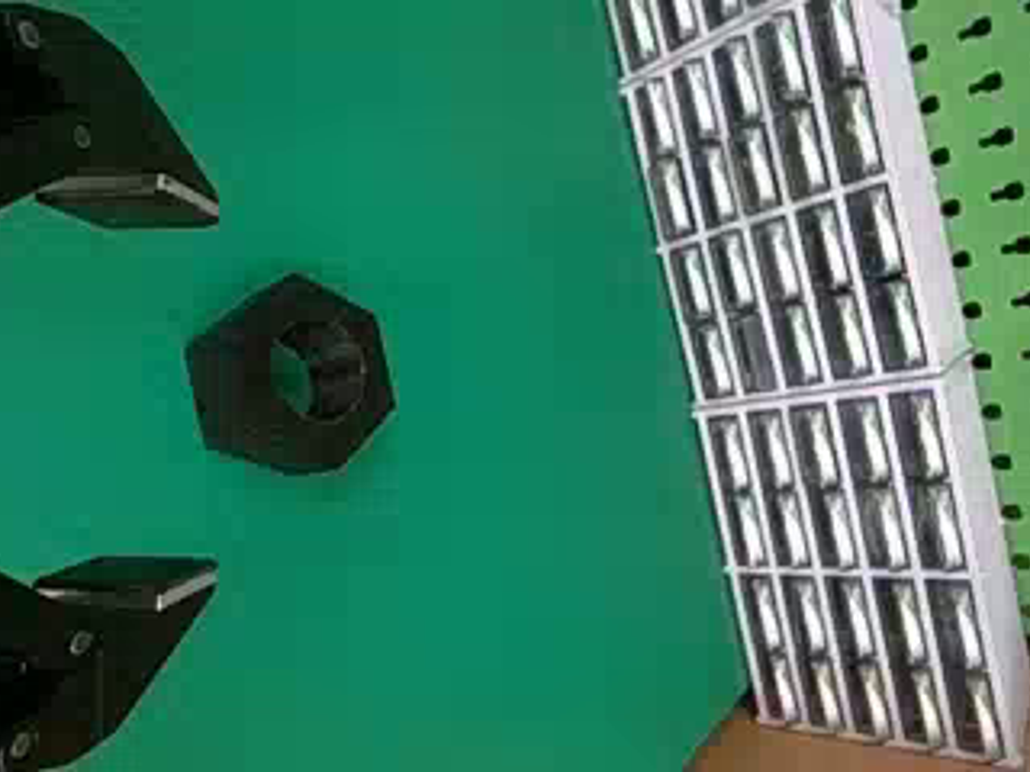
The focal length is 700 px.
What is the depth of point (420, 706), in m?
0.408
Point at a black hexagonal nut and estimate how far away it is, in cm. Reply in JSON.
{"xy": [300, 316], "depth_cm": 33.7}
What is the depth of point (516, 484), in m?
0.497
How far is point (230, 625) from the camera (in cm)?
33.5
